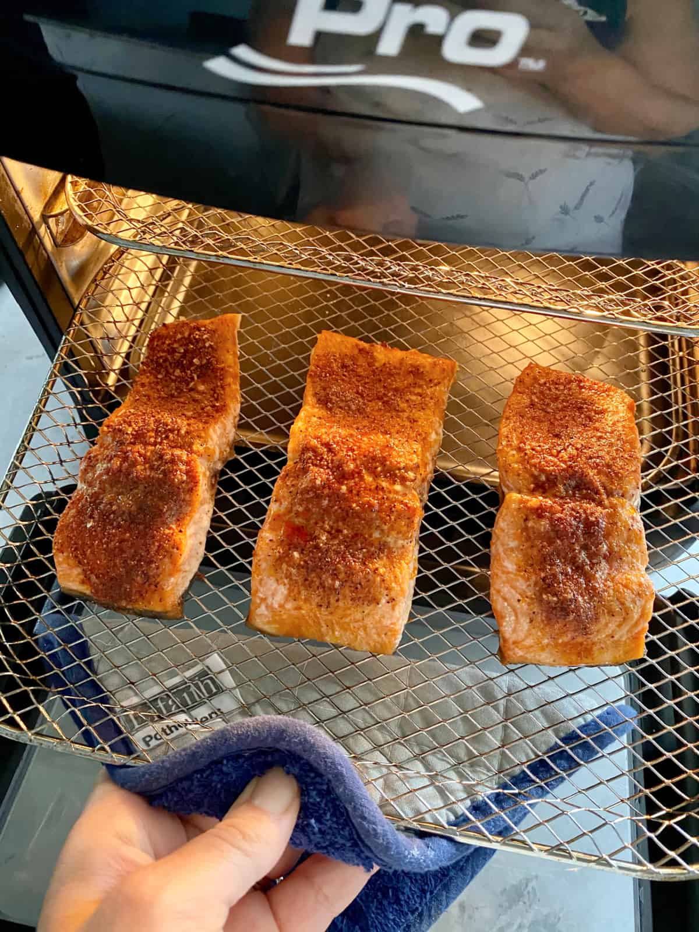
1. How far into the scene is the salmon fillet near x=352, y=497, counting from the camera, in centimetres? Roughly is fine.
44 centimetres
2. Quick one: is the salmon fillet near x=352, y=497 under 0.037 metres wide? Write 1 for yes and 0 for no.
0
